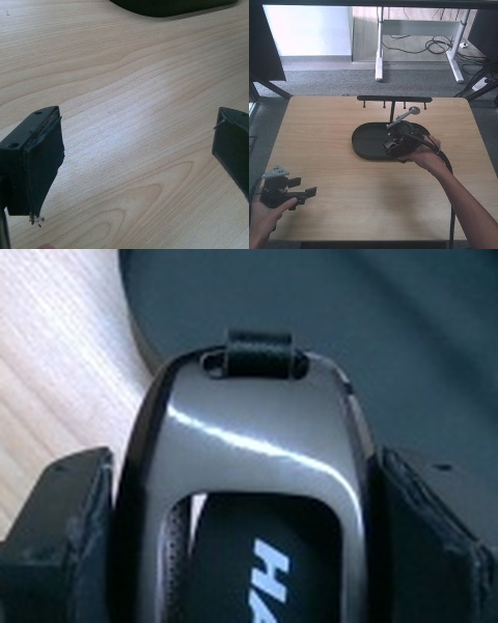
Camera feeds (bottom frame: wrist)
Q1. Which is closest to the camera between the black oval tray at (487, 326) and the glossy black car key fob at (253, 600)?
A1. Closer: the glossy black car key fob

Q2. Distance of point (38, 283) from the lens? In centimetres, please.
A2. It's about 26.0 centimetres away.

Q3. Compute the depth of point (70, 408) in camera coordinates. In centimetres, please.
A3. It's 24.7 centimetres away.

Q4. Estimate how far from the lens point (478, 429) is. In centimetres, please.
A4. That's 26.0 centimetres.

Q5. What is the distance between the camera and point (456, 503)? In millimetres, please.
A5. 83 millimetres.

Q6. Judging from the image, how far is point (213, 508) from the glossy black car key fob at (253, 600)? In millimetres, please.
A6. I'd say 13 millimetres.

